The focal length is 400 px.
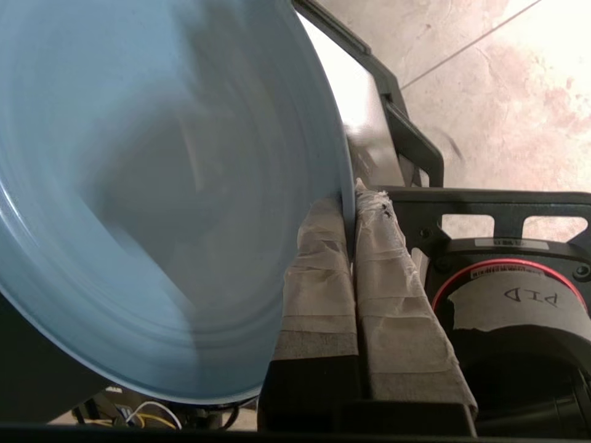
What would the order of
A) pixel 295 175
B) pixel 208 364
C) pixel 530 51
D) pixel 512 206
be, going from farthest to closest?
pixel 530 51
pixel 512 206
pixel 208 364
pixel 295 175

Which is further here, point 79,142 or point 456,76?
point 456,76

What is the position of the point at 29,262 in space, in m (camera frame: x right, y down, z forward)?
(-0.123, 0.019, 0.190)

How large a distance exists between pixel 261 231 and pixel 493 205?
0.159m

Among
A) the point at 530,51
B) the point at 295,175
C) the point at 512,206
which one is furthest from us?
the point at 530,51

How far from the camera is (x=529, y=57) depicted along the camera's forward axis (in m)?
0.579

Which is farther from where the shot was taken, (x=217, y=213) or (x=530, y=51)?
(x=530, y=51)

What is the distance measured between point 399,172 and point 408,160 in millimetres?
19

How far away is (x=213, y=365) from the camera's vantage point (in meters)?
0.183

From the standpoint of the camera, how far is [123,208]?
19.8cm

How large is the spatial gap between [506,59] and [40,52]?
2.067ft

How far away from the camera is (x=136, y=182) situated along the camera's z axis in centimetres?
19.3

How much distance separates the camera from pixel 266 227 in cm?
17.4

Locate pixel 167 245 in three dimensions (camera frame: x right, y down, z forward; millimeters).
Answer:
(-63, 12, 200)

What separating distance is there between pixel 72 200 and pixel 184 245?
0.057 metres

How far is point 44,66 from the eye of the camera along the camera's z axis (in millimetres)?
170

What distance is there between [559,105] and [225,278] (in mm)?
640

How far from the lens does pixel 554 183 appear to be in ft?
2.178

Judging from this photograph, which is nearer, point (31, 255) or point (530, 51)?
point (31, 255)

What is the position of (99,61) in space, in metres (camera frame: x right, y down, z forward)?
(-0.081, -0.067, 0.169)

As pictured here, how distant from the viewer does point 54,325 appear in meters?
0.190

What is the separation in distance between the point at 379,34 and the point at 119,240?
576 millimetres

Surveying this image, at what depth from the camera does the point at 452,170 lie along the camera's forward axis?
708 millimetres
